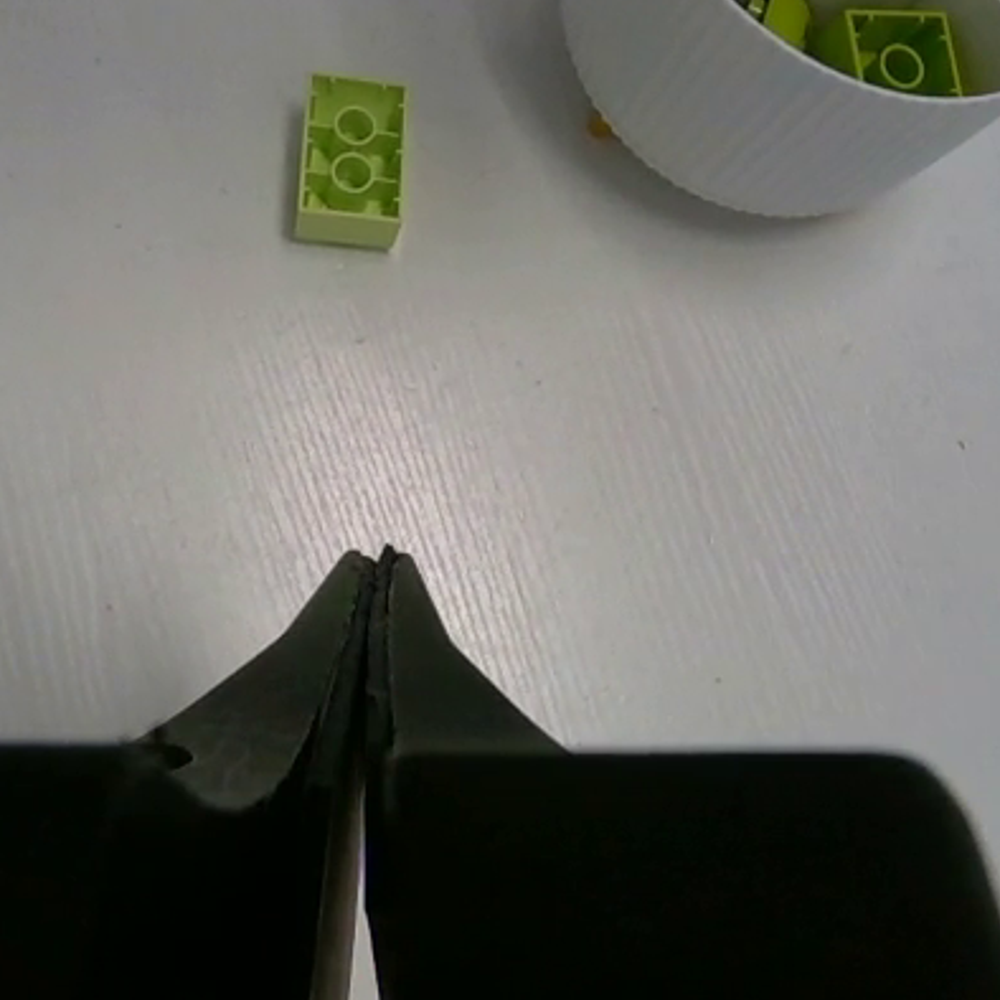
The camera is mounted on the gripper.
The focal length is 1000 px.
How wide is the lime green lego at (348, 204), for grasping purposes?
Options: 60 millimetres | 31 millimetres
31 millimetres
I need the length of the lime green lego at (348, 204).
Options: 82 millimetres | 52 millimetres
52 millimetres
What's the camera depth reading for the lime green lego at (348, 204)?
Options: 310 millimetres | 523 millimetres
310 millimetres
